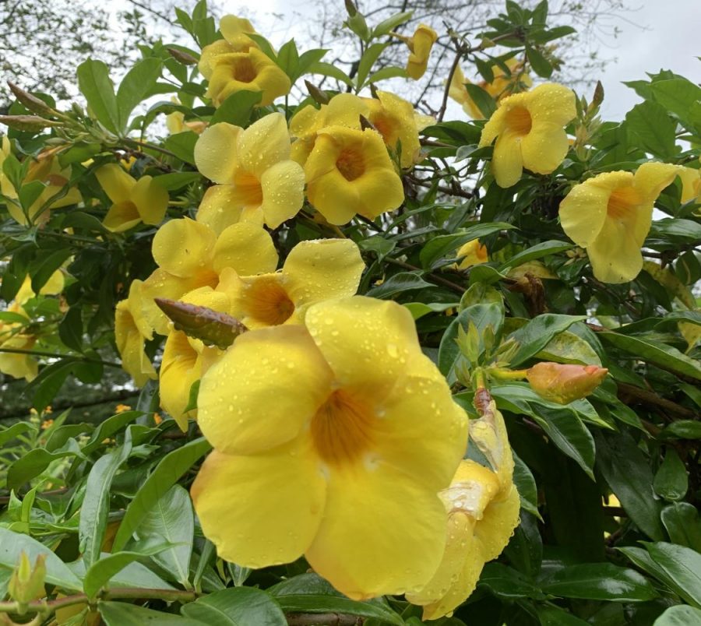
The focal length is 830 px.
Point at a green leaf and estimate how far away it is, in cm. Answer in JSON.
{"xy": [100, 501], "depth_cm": 36.2}
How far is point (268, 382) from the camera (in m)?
0.288
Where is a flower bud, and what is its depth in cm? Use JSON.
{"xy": [565, 381], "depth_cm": 32.3}
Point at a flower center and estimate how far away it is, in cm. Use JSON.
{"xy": [342, 428], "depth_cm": 32.5}
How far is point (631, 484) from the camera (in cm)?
46.5
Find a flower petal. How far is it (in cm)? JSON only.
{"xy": [257, 386], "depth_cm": 28.7}
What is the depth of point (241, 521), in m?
0.286
